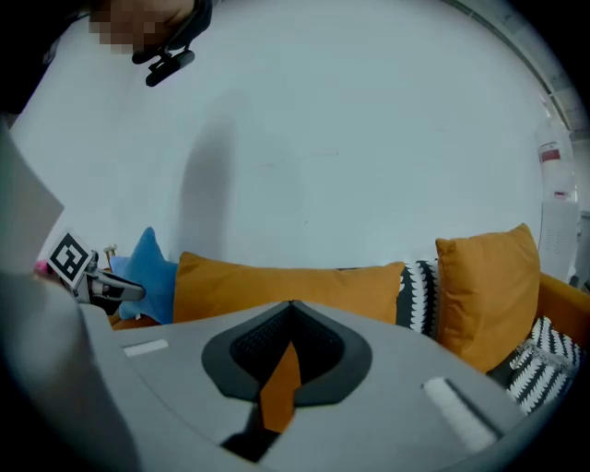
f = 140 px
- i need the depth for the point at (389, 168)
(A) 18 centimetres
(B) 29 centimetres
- (B) 29 centimetres
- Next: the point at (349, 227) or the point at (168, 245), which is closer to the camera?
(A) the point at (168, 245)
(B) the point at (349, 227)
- (B) the point at (349, 227)
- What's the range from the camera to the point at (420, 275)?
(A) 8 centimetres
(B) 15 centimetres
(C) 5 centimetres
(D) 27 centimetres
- (D) 27 centimetres
